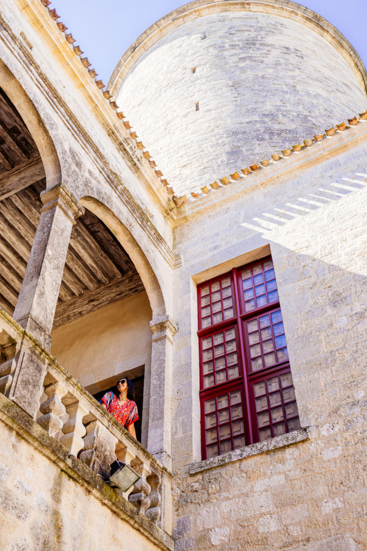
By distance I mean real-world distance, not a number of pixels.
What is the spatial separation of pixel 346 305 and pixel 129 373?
3035 millimetres

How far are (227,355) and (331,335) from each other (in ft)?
4.39

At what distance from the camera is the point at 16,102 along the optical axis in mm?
5811

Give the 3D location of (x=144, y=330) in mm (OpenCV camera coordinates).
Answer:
(-531, 749, 7941)

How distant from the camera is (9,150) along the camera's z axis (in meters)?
7.26

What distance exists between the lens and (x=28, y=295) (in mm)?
4907

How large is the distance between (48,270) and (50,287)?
18cm

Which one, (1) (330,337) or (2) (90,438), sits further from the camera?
(1) (330,337)

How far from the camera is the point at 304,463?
206 inches

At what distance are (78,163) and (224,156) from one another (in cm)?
487

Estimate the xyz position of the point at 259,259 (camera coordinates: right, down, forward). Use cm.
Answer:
(98, -21, 753)

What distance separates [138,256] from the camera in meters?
7.37

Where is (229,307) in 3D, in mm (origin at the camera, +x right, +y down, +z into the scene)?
(573, 394, 7285)

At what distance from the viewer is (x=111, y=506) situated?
4639 mm

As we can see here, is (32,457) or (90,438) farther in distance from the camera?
(90,438)

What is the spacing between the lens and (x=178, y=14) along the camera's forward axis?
54.0ft

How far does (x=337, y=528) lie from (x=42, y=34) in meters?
5.84

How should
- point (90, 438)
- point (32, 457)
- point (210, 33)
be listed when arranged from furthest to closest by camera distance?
point (210, 33) → point (90, 438) → point (32, 457)

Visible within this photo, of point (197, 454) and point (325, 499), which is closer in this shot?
point (325, 499)

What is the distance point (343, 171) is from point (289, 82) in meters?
6.18

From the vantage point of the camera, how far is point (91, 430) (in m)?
4.89

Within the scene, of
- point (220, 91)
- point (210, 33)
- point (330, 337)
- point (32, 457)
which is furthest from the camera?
point (210, 33)

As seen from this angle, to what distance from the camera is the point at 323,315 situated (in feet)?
20.3
